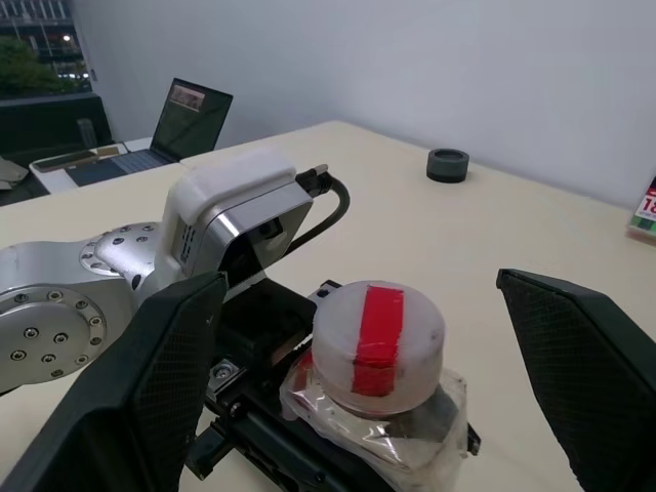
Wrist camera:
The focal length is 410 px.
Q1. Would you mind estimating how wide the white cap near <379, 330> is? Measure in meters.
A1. 0.038 m

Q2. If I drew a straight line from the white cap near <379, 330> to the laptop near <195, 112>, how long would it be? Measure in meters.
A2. 1.083 m

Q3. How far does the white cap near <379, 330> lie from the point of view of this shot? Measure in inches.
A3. 4.7 in

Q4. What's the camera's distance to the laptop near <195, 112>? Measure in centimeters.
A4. 106.8 cm

